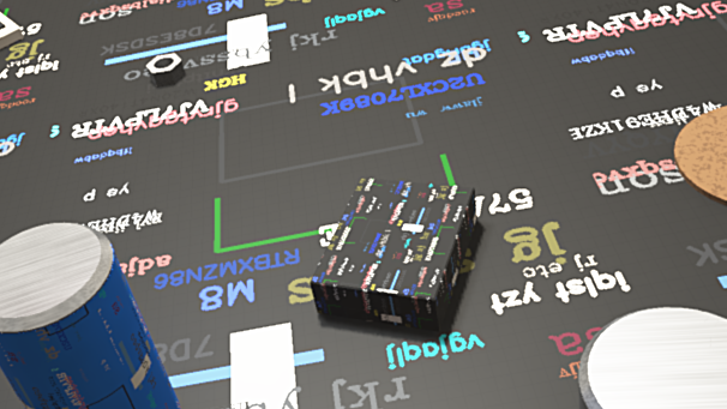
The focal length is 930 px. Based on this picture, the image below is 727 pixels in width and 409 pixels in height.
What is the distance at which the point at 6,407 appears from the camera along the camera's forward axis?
19.59 inches

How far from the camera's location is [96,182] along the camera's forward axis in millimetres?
644

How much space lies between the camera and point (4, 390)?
50.7 cm

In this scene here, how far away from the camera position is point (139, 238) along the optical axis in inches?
23.25

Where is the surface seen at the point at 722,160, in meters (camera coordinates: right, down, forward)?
(0.210, -0.026, 0.560)

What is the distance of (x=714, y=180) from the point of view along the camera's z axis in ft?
1.797

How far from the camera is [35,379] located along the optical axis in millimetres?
390

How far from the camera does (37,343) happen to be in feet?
1.232

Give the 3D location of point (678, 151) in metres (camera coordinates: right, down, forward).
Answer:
(0.188, -0.032, 0.571)

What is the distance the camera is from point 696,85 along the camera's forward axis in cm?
62.5

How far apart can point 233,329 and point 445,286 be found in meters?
0.121

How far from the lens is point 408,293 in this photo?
0.485 m

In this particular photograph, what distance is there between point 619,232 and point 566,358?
96 mm

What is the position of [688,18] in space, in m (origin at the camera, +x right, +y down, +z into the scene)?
(0.235, -0.135, 0.688)

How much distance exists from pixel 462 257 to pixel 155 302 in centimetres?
18.1
